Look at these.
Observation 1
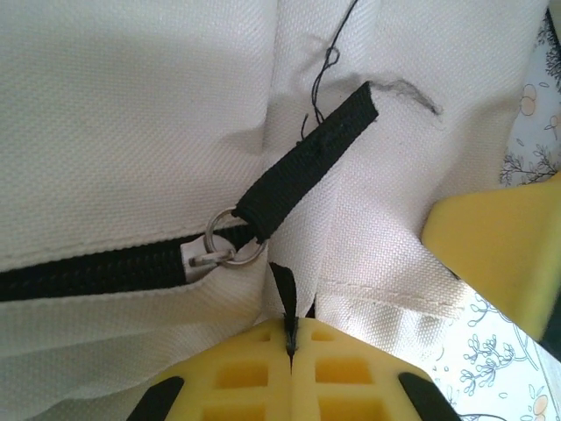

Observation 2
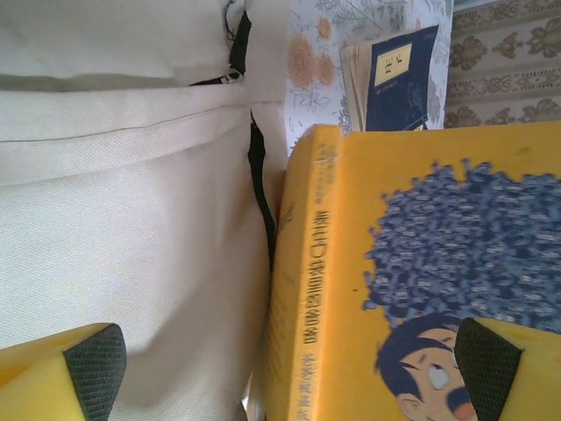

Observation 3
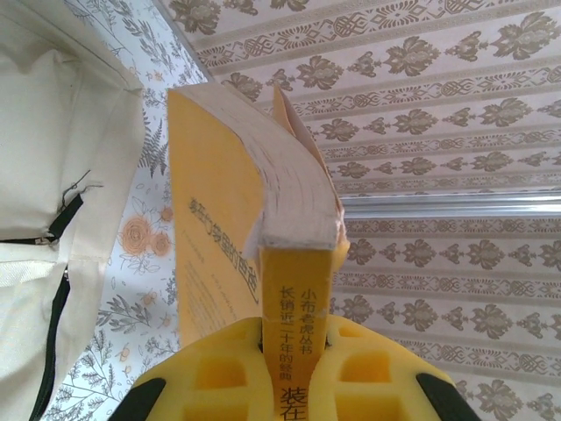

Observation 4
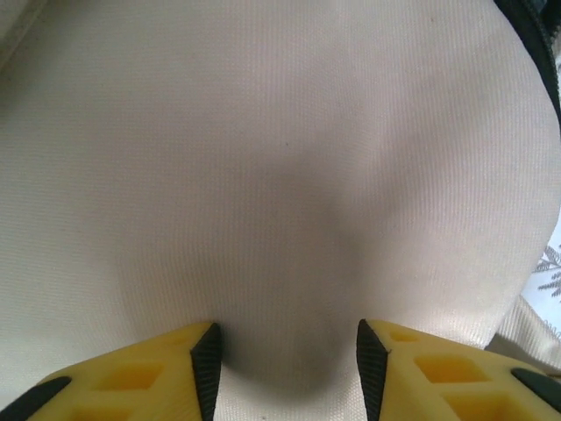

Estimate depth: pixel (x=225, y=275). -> From the look of it, pixel (x=225, y=275) is 9.1 cm from the camera.
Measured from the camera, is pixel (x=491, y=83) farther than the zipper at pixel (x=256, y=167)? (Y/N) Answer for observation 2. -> Y
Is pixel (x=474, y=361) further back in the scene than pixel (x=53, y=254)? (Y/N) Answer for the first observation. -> Y
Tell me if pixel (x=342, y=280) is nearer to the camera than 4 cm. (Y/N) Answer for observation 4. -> N
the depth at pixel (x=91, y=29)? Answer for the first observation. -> The range from the camera to pixel (x=91, y=29) is 7.2 cm.
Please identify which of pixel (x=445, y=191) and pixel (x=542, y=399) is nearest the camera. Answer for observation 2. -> In the depth comparison of pixel (x=445, y=191) and pixel (x=542, y=399), the closer one is pixel (x=542, y=399).
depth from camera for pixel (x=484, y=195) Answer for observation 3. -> The depth of pixel (x=484, y=195) is 76.3 cm.
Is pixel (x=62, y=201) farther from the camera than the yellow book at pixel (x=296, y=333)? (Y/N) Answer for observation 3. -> Y
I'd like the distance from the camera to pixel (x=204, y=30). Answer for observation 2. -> Looking through the camera, pixel (x=204, y=30) is about 19.0 cm away.
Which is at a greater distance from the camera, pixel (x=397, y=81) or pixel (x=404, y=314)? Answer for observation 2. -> Ranking pixel (x=397, y=81) and pixel (x=404, y=314) by depth, the farther comes out as pixel (x=397, y=81).
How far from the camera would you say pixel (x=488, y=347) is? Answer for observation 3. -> Measured from the camera, pixel (x=488, y=347) is 66.2 cm away.
